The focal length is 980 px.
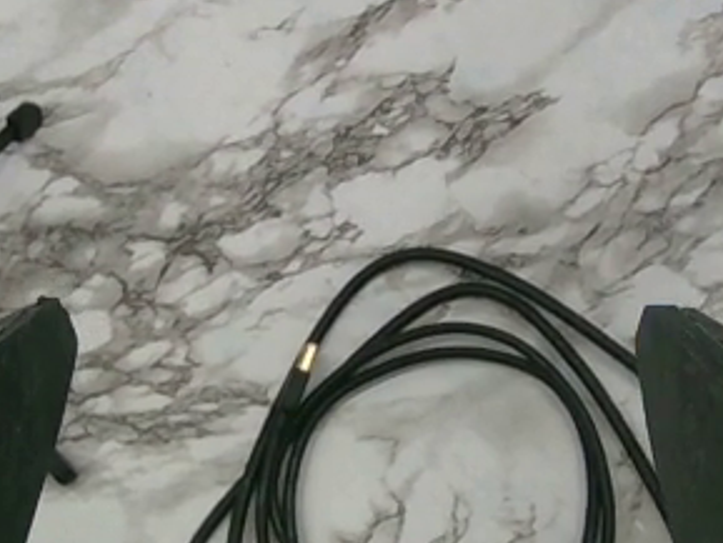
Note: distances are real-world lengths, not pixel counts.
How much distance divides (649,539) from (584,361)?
0.078 m

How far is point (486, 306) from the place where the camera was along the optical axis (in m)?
0.453

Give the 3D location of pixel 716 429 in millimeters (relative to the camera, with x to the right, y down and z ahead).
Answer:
(42, 18, 114)

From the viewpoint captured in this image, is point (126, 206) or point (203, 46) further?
point (203, 46)

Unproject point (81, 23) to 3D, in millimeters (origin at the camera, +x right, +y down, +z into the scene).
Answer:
(-155, -138, 542)

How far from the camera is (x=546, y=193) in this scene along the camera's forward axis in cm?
47.4

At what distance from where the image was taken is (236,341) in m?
0.460

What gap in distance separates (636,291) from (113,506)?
0.252 metres

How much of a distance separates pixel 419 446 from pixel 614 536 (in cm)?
9.0

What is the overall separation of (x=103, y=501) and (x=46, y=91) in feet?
0.732

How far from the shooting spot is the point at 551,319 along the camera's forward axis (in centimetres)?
44.9

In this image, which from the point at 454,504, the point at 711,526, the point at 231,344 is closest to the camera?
the point at 711,526

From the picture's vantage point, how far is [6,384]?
0.127 m

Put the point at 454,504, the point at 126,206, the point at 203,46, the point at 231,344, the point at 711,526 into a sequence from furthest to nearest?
the point at 203,46 > the point at 126,206 > the point at 231,344 > the point at 454,504 > the point at 711,526

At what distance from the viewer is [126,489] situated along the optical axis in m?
0.437

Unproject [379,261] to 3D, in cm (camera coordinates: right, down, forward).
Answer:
(0.9, -0.5, 46.3)

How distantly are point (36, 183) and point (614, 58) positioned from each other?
0.305 meters

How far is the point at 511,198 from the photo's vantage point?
1.558ft

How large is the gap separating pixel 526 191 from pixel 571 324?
0.075 meters

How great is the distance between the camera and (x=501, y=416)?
0.434 metres

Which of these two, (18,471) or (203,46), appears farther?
(203,46)

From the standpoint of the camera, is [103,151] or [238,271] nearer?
[238,271]

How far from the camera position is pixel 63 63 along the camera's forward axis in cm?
53.3
